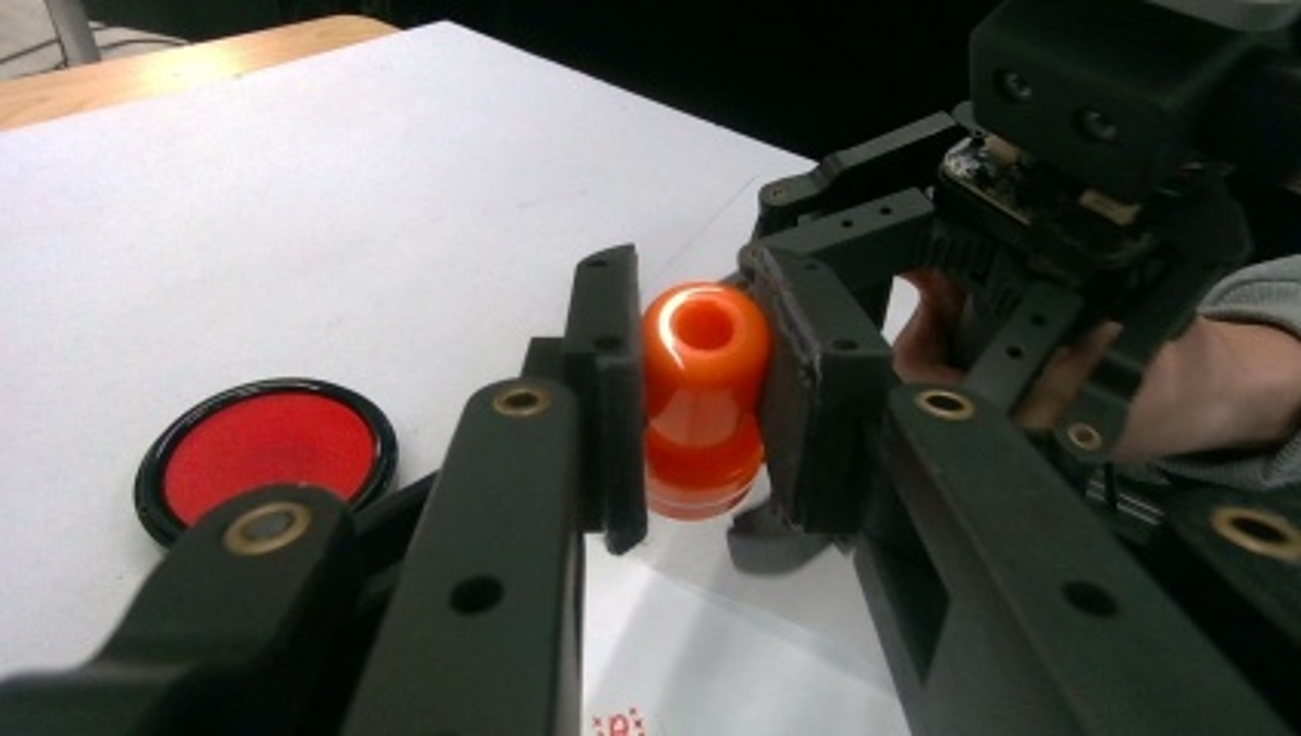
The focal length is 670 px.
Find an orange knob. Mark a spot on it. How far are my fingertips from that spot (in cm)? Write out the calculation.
Where the fingertips would meet: pixel (679, 339), depth ≈ 10.8 cm
Orange knob: pixel (701, 323), depth ≈ 10.0 cm
Ahead = object depth - fingertip depth = 10.0 - 10.8 = -0.8 cm
Right of the fingertips ≈ 0.3 cm
Down from the fingertips ≈ -0.2 cm
Distance = sqrt(ahead^2 + right^2 + down^2) = sqrt((-0.8)^2 + 0.3^2 + (-0.2)^2) = 0.9 cm
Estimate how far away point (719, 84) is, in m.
0.769
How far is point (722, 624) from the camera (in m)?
0.200
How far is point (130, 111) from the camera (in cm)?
34.6
